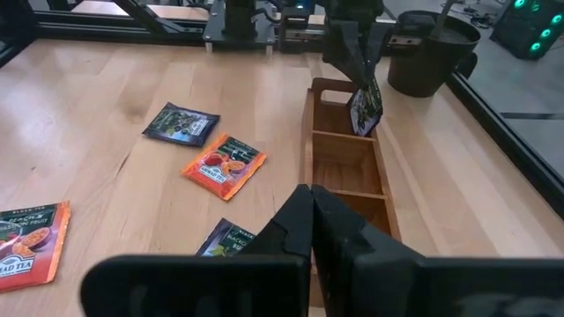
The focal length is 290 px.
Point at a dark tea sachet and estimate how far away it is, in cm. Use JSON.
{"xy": [181, 126], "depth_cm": 36.0}
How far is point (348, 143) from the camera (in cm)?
31.3
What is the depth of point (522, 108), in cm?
205.2
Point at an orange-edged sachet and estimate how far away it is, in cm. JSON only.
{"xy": [230, 161], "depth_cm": 32.6}
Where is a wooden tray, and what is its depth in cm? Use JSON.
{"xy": [341, 158], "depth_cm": 32.7}
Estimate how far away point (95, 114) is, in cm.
36.9
